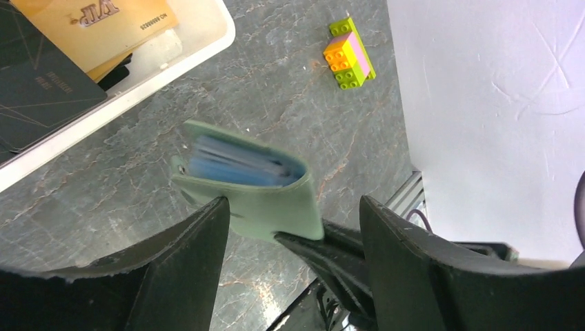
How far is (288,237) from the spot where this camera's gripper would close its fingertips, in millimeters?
51

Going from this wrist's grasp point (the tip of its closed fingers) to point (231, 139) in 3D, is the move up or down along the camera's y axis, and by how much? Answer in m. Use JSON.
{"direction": "up", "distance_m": 0.033}

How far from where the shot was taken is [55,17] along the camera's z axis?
181mm

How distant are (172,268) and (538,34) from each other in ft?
1.978

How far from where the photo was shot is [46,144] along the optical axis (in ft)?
0.470

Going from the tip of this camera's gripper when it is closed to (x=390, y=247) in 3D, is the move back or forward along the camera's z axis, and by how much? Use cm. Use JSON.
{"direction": "back", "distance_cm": 5.0}

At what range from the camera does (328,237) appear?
0.618 feet

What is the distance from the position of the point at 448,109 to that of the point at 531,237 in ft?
0.978

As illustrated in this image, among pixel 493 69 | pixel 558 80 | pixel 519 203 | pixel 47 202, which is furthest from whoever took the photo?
pixel 519 203

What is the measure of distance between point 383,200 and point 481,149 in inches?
8.67

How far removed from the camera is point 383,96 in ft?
1.763

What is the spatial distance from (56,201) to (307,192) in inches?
6.72

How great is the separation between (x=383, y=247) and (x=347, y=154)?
0.348 meters

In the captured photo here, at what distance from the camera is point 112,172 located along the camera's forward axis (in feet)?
0.716

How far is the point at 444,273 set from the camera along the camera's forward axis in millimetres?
64

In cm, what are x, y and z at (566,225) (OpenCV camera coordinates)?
(48.4, 10.6, 53.2)

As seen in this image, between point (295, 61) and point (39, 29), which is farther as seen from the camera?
point (295, 61)

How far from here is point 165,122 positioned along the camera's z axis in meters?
0.247

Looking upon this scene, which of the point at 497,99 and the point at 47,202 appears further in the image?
the point at 497,99

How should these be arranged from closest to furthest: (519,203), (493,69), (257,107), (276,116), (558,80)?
1. (257,107)
2. (276,116)
3. (558,80)
4. (493,69)
5. (519,203)

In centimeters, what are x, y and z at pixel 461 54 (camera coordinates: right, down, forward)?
(29.6, -20.1, 53.3)

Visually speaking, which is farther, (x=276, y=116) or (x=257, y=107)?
(x=276, y=116)

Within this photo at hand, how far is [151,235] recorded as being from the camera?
0.239 m

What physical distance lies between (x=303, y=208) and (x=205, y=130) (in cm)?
6.9

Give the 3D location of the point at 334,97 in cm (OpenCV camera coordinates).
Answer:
(5.2, -9.8, 42.3)

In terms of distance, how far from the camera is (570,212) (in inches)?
20.45

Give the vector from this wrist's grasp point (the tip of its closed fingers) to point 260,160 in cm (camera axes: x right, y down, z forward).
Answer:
(-1.7, -2.2, 0.7)
